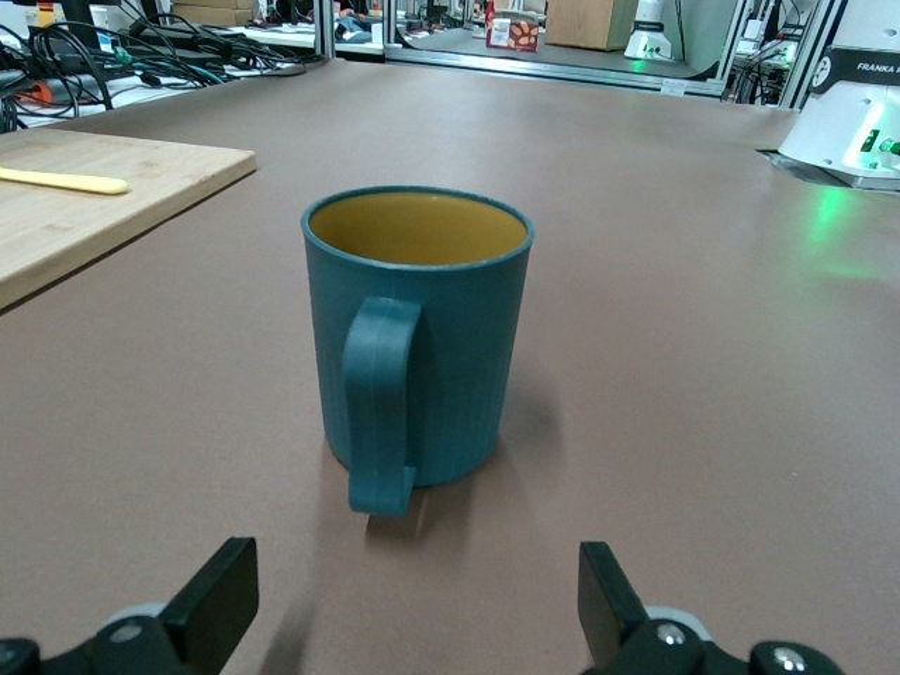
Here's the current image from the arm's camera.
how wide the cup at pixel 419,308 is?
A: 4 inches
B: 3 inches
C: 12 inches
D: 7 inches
B
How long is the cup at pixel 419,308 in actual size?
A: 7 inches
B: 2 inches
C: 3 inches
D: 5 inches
D
